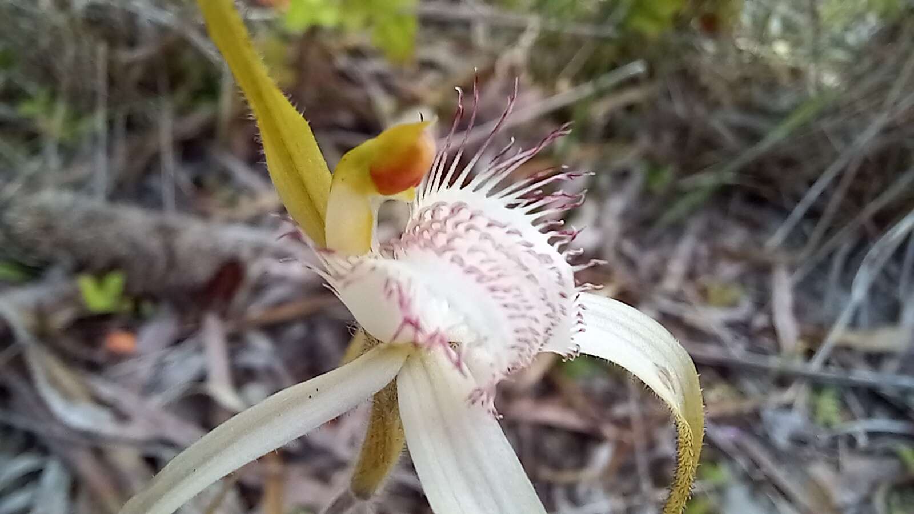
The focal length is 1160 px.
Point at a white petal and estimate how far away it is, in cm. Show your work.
Position in the image: (653, 369)
Endpoints: (603, 296), (693, 479)
Size in pixels = sqrt((693 - 603)^2 + (479 - 296)^2) = 204 px
True size: about 1.7 cm
Distance = focal length * true size / size in pixels = 1160 * 1.7 / 204 = 9.7 cm
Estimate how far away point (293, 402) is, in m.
0.09
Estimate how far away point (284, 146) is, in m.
0.09
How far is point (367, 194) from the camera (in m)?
0.09
